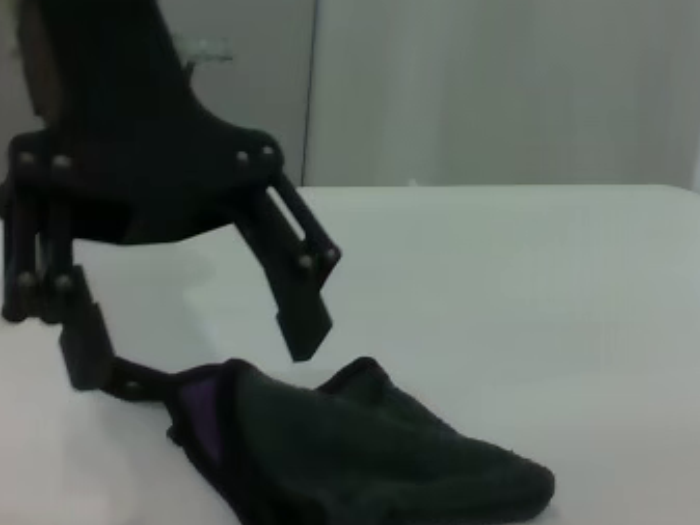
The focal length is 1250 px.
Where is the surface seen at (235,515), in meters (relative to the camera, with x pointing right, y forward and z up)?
(-0.042, 0.473, -0.093)

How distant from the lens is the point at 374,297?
0.656 m

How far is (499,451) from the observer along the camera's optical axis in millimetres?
485

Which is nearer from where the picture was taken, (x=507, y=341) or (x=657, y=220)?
(x=507, y=341)

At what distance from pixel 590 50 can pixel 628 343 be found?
680 millimetres

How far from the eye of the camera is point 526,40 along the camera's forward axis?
1.385 meters

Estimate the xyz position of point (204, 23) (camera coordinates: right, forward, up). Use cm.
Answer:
(-23.6, 202.9, 38.7)

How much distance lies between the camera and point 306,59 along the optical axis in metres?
2.093

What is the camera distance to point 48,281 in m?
0.400

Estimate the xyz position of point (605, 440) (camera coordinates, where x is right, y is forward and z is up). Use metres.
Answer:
(0.111, 0.550, -0.078)

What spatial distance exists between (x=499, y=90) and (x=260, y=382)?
1.012 metres

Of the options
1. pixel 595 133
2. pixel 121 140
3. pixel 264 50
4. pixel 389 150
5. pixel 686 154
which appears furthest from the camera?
pixel 264 50

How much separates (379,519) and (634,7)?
0.844 metres

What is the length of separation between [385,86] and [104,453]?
1338mm

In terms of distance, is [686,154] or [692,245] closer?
[692,245]

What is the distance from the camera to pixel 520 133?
1.410 meters

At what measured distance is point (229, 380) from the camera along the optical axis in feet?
1.626

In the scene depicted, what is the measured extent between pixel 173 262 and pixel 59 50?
0.867 ft

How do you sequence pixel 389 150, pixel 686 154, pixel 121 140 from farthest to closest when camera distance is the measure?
pixel 389 150 > pixel 686 154 > pixel 121 140

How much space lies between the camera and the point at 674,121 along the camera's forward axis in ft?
3.747

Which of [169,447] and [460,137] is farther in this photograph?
[460,137]

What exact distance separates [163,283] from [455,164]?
3.165ft

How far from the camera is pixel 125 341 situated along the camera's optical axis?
0.587m
